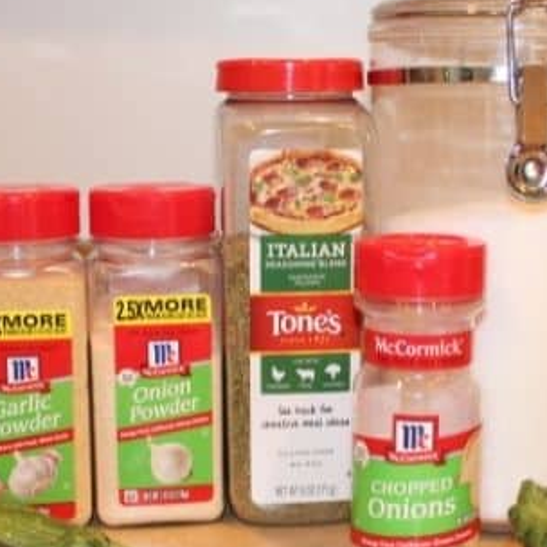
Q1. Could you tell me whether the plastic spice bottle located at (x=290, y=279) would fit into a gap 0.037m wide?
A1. no

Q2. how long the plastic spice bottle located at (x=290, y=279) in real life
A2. 0.221m

